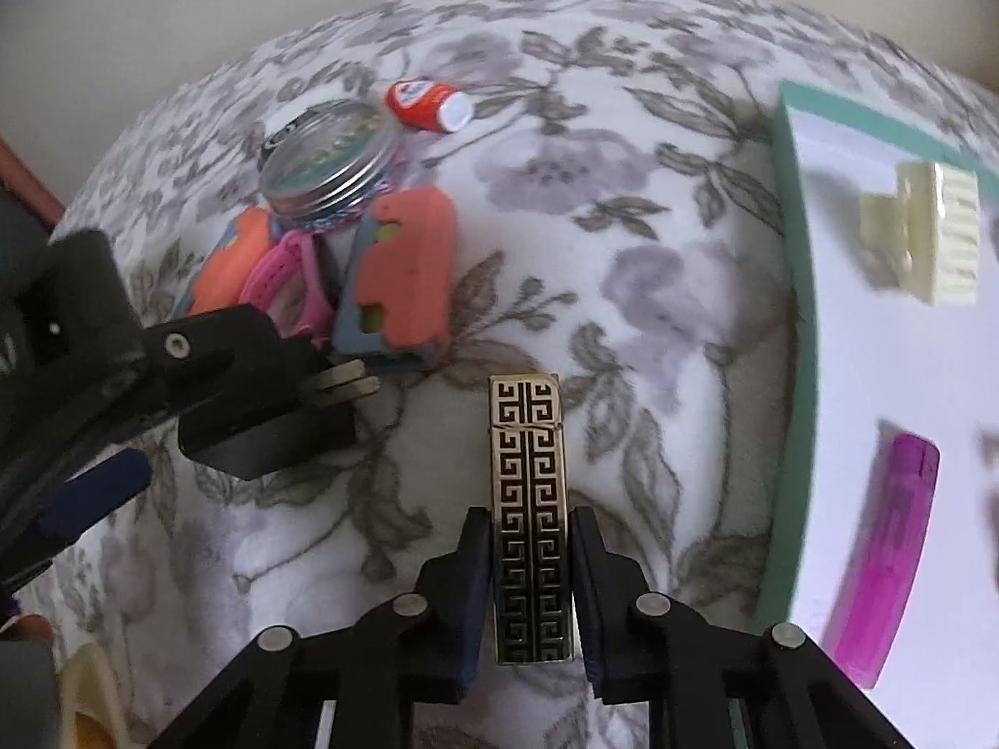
### Please say whether the gold lighter is narrow enough for gripper fingers that open to 1.4 inches.
yep

### To get to the gold lighter, what vertical direction in the photo does the tray at pixel (x=895, y=348) need to move in?
down

### Direction check: does moving the tray at pixel (x=895, y=348) to the gold lighter mean going left or right in the image?
left

